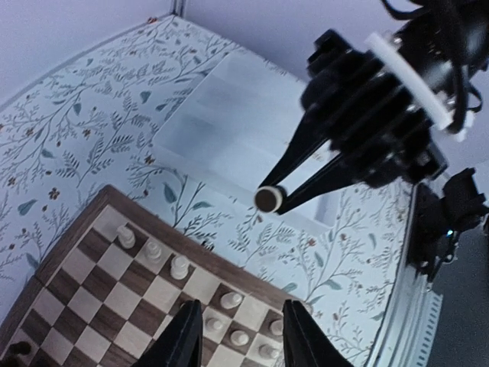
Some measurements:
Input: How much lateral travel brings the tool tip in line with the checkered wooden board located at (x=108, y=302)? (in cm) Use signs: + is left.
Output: +14
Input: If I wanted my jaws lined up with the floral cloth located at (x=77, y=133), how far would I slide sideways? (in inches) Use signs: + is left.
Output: +10
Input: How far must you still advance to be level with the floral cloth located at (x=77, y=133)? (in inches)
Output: 11
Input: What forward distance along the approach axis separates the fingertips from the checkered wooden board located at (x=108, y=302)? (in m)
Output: 0.08
